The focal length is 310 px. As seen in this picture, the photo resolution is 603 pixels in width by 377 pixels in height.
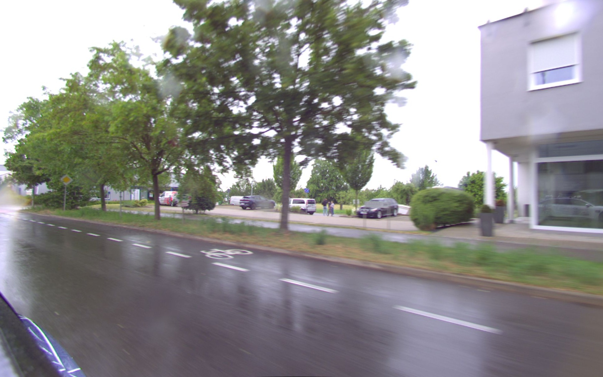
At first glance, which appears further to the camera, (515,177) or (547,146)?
(515,177)

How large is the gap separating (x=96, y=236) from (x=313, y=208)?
27.2 metres

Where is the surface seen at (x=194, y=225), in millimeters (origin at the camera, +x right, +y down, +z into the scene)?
(-4254, 1533, 13030)

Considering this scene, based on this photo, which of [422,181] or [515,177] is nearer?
[515,177]

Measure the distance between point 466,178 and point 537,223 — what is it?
111 ft

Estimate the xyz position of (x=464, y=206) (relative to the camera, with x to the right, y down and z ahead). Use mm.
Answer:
(6882, 750, 12853)

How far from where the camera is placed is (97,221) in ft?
51.9

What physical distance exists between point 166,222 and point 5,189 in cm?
5230

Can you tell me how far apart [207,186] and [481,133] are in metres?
11.3

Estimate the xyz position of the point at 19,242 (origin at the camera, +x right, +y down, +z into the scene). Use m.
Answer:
(-9.14, 1.76, 10.34)

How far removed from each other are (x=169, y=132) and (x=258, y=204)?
23.2m

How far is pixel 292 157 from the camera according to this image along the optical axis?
1178cm

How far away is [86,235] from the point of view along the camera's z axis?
11575 mm

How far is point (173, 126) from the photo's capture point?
1171cm

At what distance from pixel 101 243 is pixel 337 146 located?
8469 mm

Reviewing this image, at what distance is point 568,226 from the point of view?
999cm

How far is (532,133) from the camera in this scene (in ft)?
32.1

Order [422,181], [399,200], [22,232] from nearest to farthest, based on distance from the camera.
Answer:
1. [22,232]
2. [399,200]
3. [422,181]

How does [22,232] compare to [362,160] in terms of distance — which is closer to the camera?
[362,160]

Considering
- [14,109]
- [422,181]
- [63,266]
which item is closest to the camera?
[14,109]

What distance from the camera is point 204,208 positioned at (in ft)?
69.7

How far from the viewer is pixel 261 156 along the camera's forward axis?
35.5 ft

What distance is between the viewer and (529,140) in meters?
11.0
